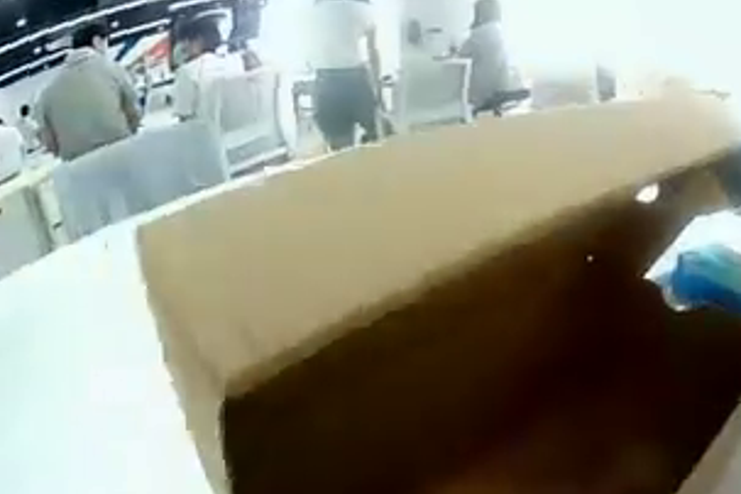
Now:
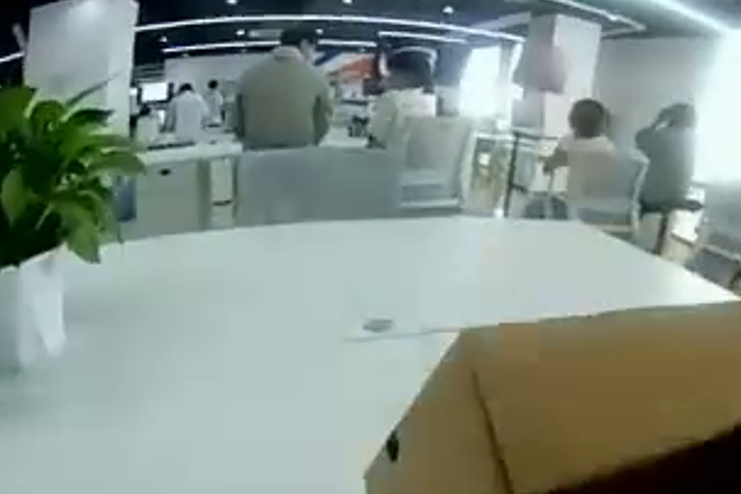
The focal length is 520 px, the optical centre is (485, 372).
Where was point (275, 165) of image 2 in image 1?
[95, 169]
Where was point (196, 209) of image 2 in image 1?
[36, 236]
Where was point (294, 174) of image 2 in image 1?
[118, 172]
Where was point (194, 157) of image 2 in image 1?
[20, 188]
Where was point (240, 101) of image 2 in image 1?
[47, 118]
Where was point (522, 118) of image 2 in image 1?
[333, 52]
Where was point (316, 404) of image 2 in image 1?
[170, 400]
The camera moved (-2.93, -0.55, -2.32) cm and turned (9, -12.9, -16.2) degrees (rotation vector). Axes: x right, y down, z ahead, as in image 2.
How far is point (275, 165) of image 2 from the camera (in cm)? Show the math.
In image 1: (95, 169)
Lens distortion: too large to triangulate
Estimated depth ≈ 118.4 cm
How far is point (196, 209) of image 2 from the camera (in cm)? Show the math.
In image 1: (36, 236)
Lens distortion: too large to triangulate
Estimated depth ≈ 258.8 cm
